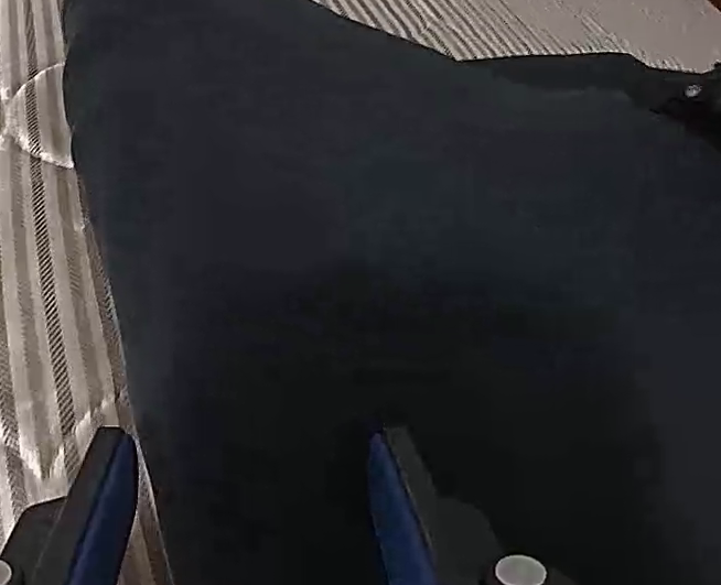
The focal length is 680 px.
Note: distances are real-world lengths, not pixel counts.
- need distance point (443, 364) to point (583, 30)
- About 327 mm
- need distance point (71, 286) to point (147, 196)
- About 42 mm
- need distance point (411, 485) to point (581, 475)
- About 62 mm
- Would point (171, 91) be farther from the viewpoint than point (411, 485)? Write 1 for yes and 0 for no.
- 1
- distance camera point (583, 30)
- About 394 mm
